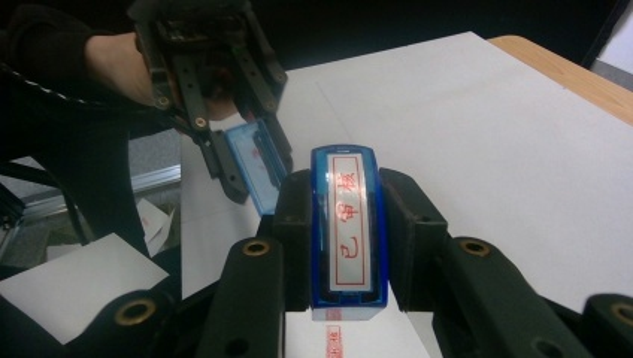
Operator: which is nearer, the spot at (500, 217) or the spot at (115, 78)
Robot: the spot at (115, 78)
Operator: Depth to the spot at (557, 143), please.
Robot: 354 millimetres
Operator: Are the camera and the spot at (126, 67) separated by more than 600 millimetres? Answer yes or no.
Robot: no
